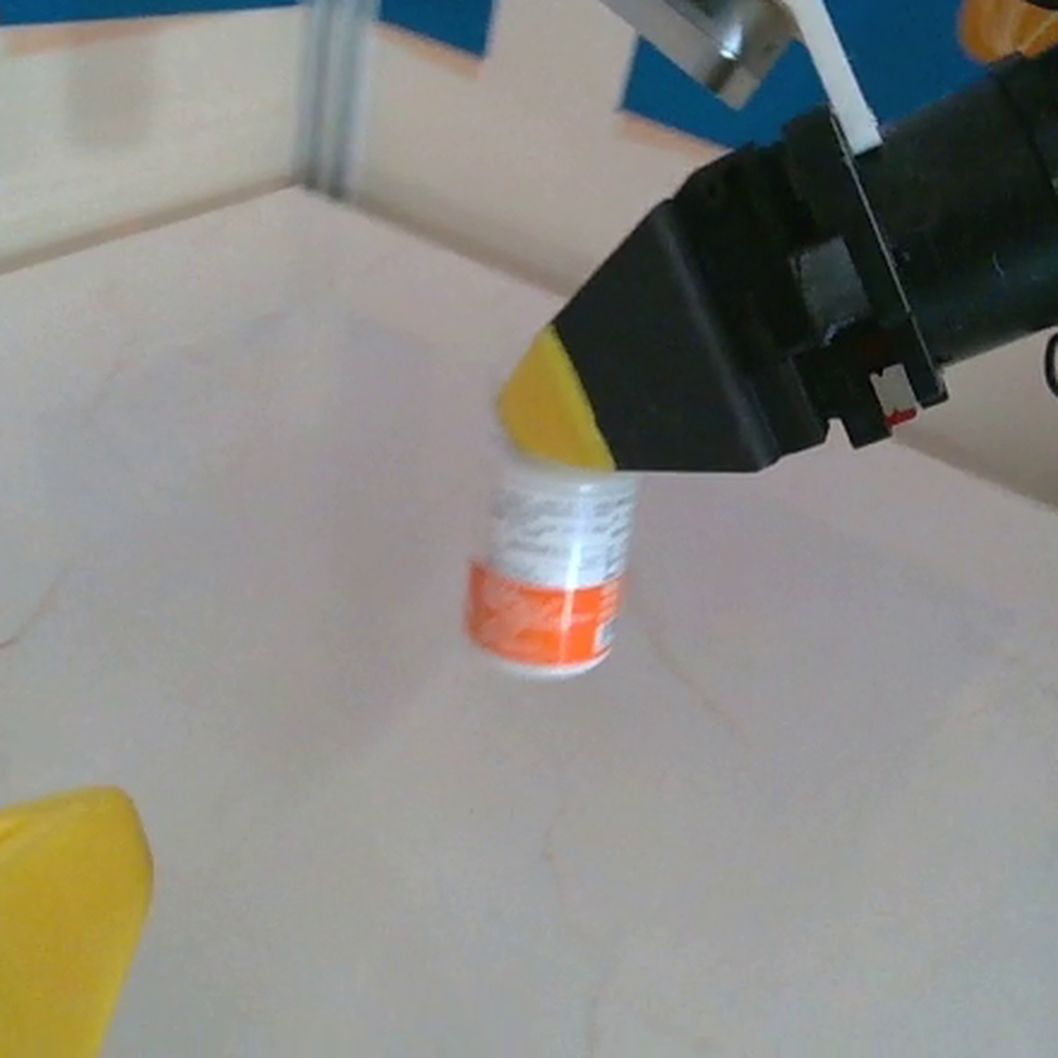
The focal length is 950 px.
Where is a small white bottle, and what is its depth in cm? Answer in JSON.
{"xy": [543, 596], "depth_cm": 24.5}
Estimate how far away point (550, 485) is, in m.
0.232
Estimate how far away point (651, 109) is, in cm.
66.7
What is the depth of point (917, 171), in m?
0.192
